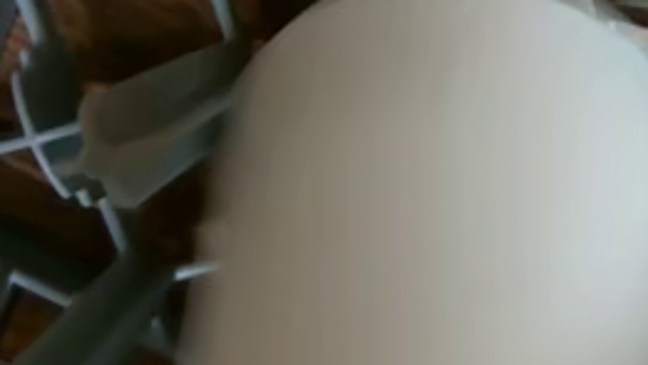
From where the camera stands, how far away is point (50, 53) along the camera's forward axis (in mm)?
169

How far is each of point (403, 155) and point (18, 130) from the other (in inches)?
4.45

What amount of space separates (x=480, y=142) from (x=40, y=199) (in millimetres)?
125

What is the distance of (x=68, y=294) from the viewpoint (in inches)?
7.46

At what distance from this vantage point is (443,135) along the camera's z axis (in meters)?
0.106

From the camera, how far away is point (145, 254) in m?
0.184

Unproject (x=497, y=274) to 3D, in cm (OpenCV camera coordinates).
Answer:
(2.1, 1.1, 9.4)

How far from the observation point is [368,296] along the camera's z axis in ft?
0.314

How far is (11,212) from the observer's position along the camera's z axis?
19.9 cm

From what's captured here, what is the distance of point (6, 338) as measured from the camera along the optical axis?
0.206 metres

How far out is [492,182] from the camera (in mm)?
101

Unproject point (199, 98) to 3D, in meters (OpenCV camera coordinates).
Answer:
(-0.020, -0.014, 0.146)

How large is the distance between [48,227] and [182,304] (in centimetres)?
3.5

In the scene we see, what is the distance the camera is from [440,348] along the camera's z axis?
9.0cm

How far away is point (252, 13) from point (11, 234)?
0.074 metres

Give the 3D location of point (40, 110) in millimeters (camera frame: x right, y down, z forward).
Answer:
(-51, -13, 161)
